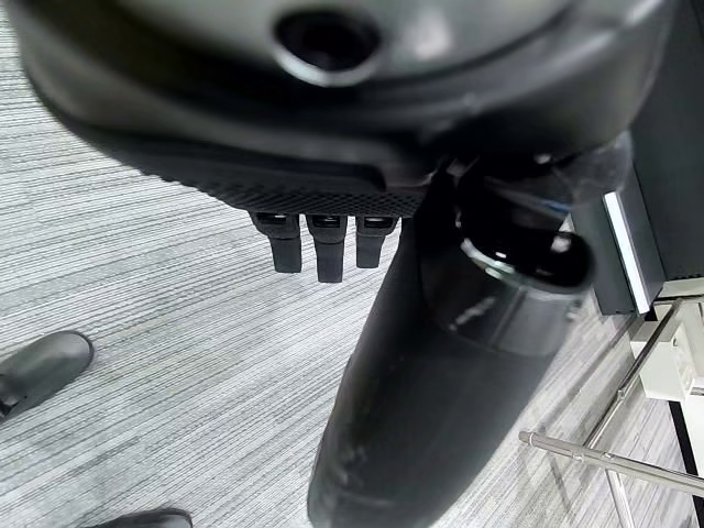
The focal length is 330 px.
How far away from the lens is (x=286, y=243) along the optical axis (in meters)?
0.161

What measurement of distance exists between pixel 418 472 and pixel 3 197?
634mm

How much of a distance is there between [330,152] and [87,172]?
0.611 m

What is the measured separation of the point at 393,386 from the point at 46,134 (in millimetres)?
655

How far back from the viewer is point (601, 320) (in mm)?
1368

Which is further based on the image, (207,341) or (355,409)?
(207,341)

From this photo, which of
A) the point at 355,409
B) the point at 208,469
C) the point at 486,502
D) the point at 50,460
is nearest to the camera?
the point at 355,409

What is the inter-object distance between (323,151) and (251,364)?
58.7cm

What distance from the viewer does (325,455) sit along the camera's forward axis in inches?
3.42

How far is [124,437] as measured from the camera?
479 mm

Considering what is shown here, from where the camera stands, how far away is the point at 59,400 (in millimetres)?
445

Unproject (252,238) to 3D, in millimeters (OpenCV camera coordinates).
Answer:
(-212, -72, 607)

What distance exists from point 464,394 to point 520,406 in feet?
0.046

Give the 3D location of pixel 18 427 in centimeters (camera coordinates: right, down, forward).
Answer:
(-45.1, 19.2, 42.1)

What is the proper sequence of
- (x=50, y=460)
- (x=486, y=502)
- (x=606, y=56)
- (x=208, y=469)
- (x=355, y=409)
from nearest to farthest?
(x=606, y=56) < (x=355, y=409) < (x=50, y=460) < (x=208, y=469) < (x=486, y=502)

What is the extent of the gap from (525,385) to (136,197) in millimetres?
617

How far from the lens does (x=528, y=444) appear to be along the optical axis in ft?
3.278

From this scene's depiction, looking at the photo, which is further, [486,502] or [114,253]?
[486,502]

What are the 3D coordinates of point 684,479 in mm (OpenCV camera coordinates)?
(607, 387, 634)

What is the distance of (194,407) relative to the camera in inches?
20.78

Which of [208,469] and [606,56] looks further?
[208,469]

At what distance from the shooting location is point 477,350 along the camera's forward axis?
60 mm

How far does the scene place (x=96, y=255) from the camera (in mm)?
485
